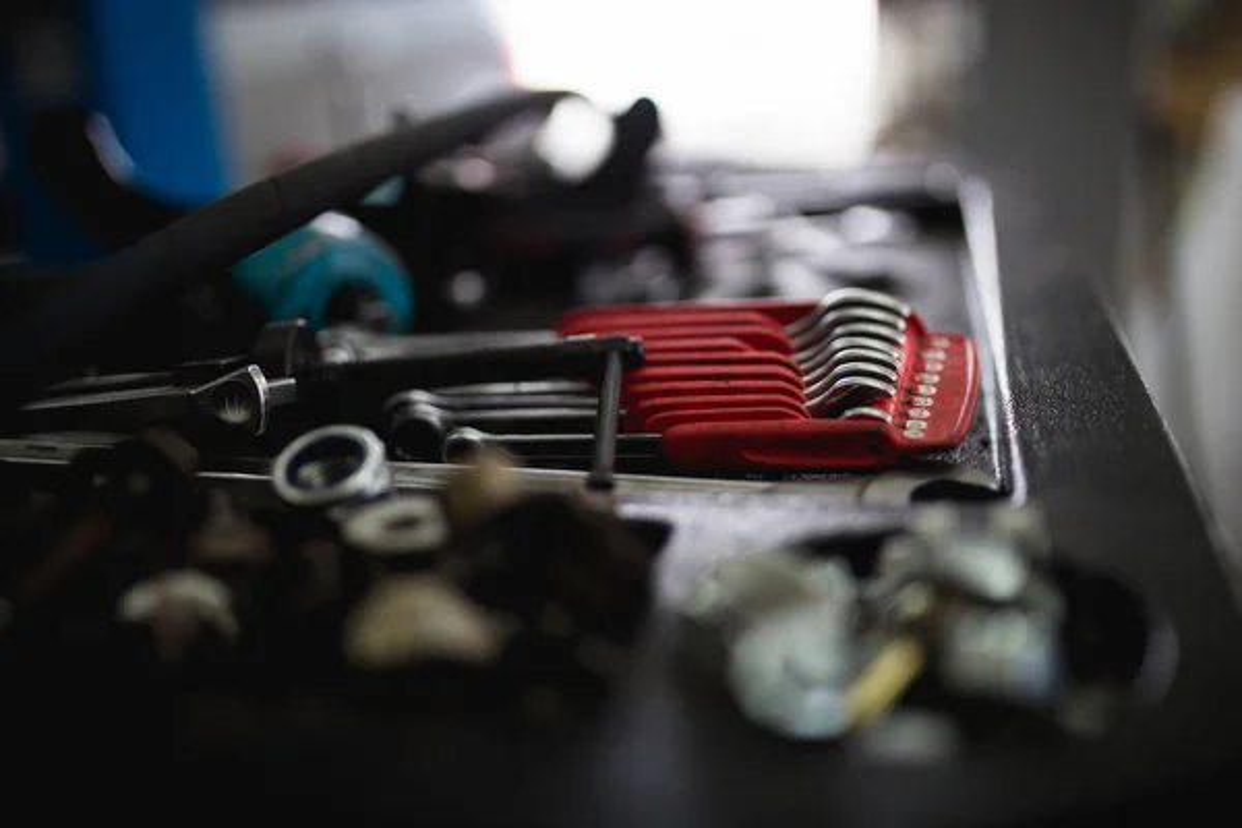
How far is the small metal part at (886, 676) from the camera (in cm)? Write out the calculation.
Opposite edges: (919, 641), (851, 726)
True size ≈ 3.1 cm
Size in the image = √((919 - 851)² + (726 - 641)²) = 109 px
Focal length ≈ 1320 px
Depth = focal length · true size / size in the image = 1320 · 3.1 / 109 = 37.5 cm
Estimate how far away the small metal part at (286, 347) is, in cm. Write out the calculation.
Opposite edges: (252, 347), (321, 347)
True size ≈ 3.2 cm
Size in the image = 321 - 252 = 69 px
Depth = focal length · true size / size in the image = 1320 · 3.2 / 69 = 61.2 cm
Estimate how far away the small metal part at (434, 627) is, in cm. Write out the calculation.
Opposite edges: (343, 639), (506, 633)
True size ≈ 4.8 cm
Size in the image = √((506 - 343)² + (639 - 633)²) = 163 px
Depth = focal length · true size / size in the image = 1320 · 4.8 / 163 = 38.9 cm
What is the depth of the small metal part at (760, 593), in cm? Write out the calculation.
Opposite edges: (685, 605), (847, 566)
True size ≈ 5.1 cm
Size in the image = √((847 - 685)² + (605 - 566)²) = 167 px
Depth = focal length · true size / size in the image = 1320 · 5.1 / 167 = 40.3 cm
